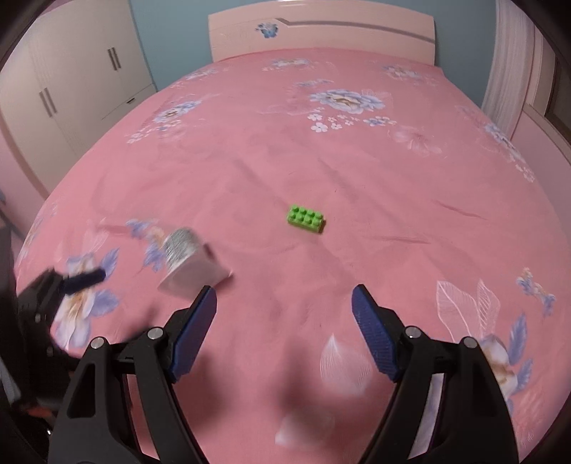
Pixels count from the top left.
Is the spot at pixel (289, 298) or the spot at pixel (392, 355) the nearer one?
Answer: the spot at pixel (392, 355)
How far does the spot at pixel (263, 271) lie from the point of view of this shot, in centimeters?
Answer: roughly 24.9 cm
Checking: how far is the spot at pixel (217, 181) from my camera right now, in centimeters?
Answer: roughly 34.9 cm
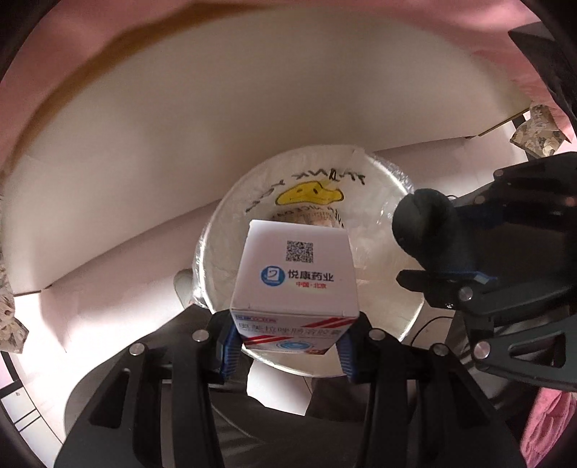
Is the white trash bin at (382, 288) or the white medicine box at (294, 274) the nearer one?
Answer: the white medicine box
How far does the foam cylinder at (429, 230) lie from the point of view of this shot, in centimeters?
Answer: roughly 7.7 cm
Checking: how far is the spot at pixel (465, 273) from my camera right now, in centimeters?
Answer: roughly 7.7 cm
